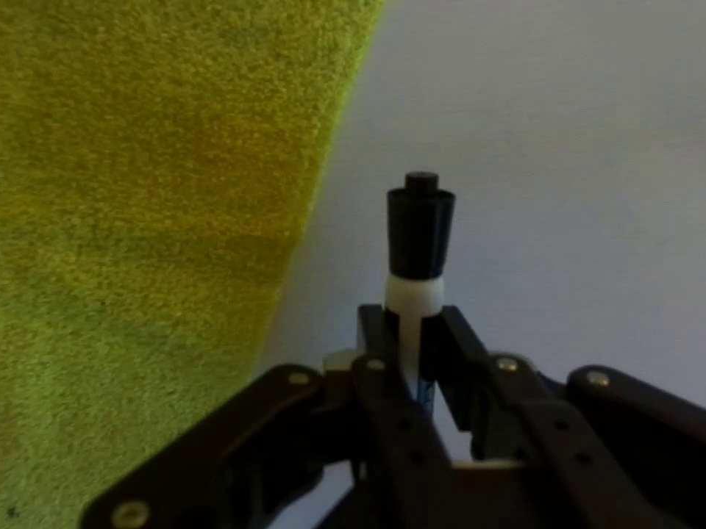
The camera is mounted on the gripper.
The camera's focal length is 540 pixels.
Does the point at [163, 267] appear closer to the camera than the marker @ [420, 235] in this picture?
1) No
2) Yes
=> 1
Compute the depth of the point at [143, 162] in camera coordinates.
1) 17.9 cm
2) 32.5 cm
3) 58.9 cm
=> 1
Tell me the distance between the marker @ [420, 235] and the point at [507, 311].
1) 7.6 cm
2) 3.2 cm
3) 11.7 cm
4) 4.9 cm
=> 1
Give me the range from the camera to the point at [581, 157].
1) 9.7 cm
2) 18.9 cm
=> 2
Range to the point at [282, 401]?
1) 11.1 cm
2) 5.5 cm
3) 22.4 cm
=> 1
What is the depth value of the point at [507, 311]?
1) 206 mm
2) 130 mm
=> 1
